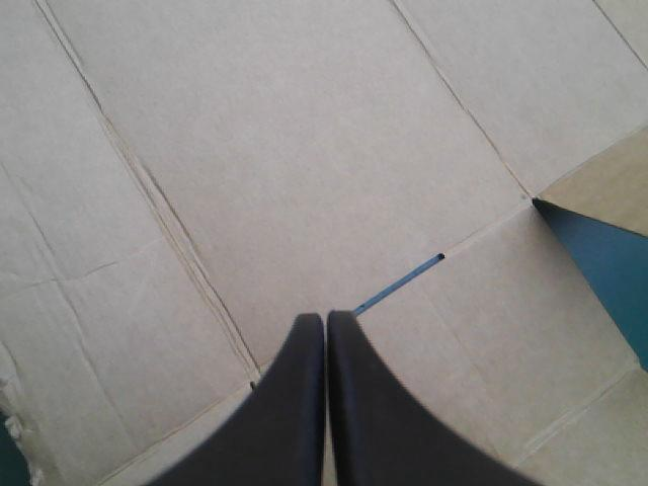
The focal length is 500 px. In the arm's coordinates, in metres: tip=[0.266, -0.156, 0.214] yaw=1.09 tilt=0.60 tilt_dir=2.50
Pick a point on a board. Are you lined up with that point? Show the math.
Board: pixel (285, 152)
Spot straight below the gripper: (295, 342)
Error right in the picture ≈ -0.004 m
Error up in the picture ≈ 0.105 m
Picture right, in the arm's axes = (cos(yaw), sin(yaw)) = (cos(1.09), sin(1.09)) = (0.462, 0.887)
Picture up, in the arm's axes = (-sin(yaw), cos(yaw)) = (-0.887, 0.462)
Move = error right · picture right + error up · picture up = -0.004 · (0.462, 0.887) + 0.105 · (-0.887, 0.462) = (-0.095, 0.045) m
New position = tip + move = (0.266, -0.156) + (-0.095, 0.045) = (0.171, -0.111) m
Distance to move = √((-0.095)² + 0.045²) = 0.105 m
Lined up (within 0.02 m)? 0.105 ≥ 0.02, so no
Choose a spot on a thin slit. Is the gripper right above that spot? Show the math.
Thin slit: pixel (400, 284)
Spot straight below the gripper: (295, 342)
Error right in the picture ≈ 0.058 m
Error up in the picture ≈ 0.029 m
Picture right, in the arm's axes = (cos(yaw), sin(yaw)) = (cos(1.09), sin(1.09)) = (0.462, 0.887)
Picture up, in the arm's axes = (-sin(yaw), cos(yaw)) = (-0.887, 0.462)
Move = error right · picture right + error up · picture up = 0.058 · (0.462, 0.887) + 0.029 · (-0.887, 0.462) = (0.001, 0.065) m
New position = tip + move = (0.266, -0.156) + (0.001, 0.065) = (0.267, -0.091) m
Distance to move = √(0.001² + 0.065²) = 0.065 m
Lined up (within 0.02 m)? 0.065 ≥ 0.02, so no
